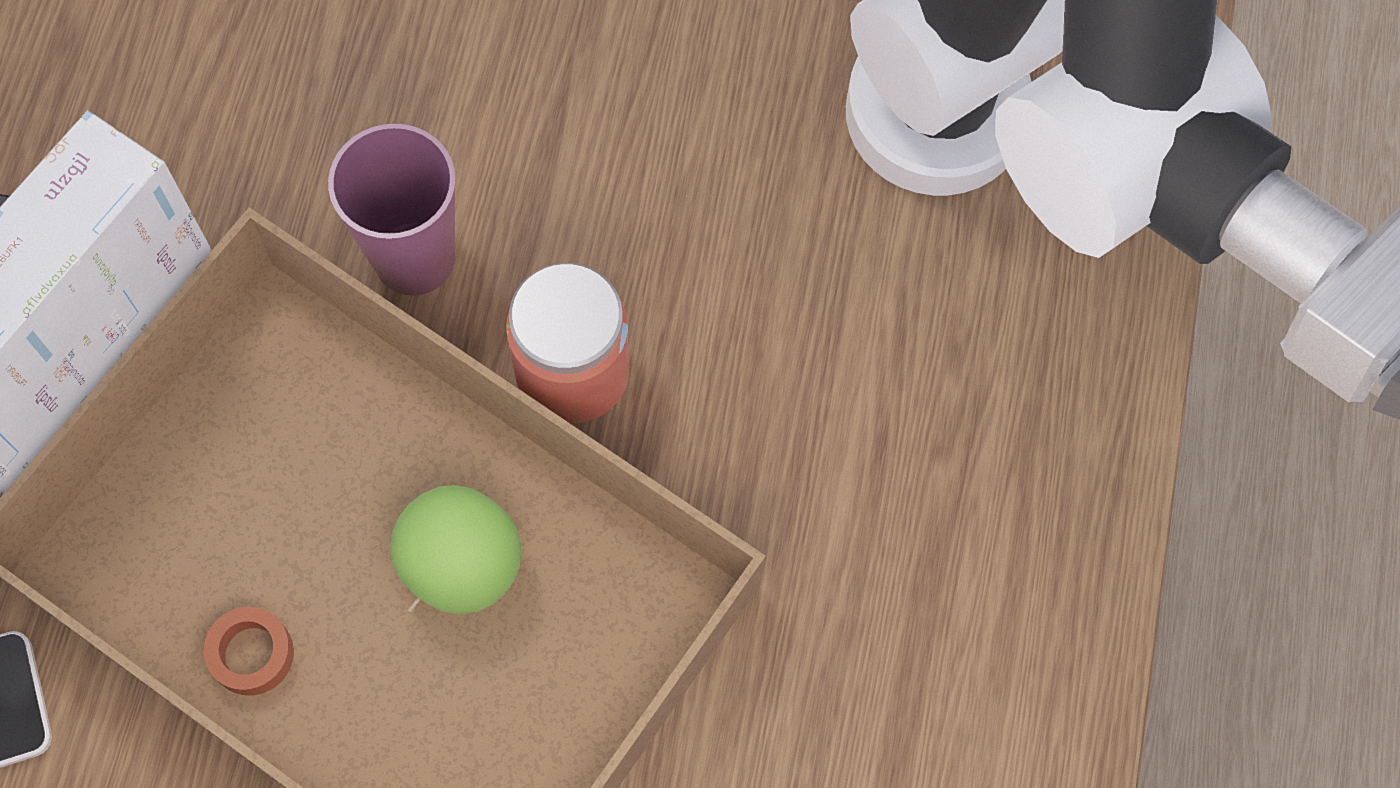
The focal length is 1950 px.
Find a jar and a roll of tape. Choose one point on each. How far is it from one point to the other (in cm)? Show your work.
Jar: at (569, 341), depth ≈ 113.6 cm
Roll of tape: at (232, 628), depth ≈ 116.1 cm
Gap across the image ≈ 26.4 cm
Depth gap = 116.1 - 113.6 = 2.5 cm
Distance = sqrt(gap across the image^2 + depth gap^2) = sqrt(26.4^2 + 2.5^2) = 26.5 cm
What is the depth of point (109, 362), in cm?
115.4
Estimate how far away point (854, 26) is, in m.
1.20
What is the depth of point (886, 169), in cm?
127.0
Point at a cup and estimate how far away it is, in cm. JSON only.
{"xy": [398, 199], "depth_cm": 123.6}
